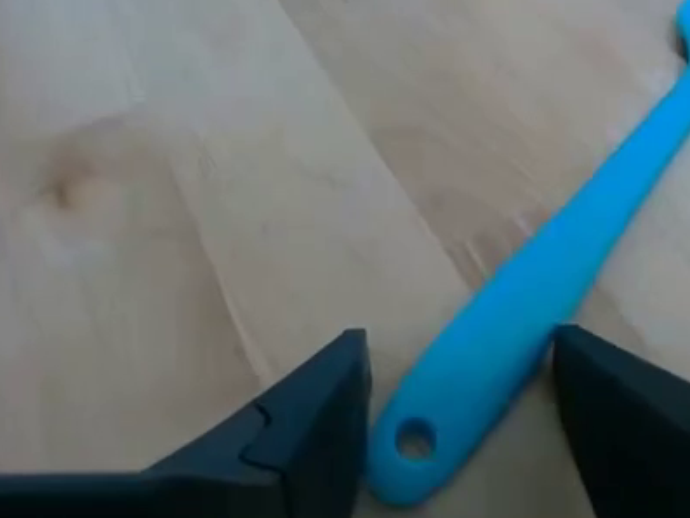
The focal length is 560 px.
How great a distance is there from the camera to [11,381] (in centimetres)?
9.4

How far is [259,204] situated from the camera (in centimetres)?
10.5

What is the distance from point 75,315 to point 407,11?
0.10 metres

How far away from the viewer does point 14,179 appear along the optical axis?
114mm

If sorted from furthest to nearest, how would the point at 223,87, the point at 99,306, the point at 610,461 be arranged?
the point at 223,87, the point at 99,306, the point at 610,461

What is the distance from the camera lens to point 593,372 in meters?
0.08

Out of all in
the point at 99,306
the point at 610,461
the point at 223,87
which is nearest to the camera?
the point at 610,461

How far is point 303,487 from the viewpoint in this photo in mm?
64

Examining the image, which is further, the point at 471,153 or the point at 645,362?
the point at 471,153

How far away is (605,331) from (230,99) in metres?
0.09

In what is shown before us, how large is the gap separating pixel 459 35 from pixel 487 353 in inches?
2.94

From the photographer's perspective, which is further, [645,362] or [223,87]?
[223,87]

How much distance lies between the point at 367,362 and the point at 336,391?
17 mm

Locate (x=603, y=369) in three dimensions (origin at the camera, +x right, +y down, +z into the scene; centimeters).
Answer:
(3.9, 1.6, 8.0)

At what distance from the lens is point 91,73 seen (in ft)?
0.42

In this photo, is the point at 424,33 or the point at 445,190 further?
the point at 424,33

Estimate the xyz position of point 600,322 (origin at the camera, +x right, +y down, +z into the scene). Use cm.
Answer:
(4.2, 1.1, 9.0)

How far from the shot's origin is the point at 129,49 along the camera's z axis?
130 millimetres

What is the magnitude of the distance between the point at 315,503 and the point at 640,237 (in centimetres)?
7.5

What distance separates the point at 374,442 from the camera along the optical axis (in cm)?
8.1

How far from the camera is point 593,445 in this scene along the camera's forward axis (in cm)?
8.3

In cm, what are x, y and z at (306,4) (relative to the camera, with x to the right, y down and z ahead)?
(-0.9, -6.1, 13.4)
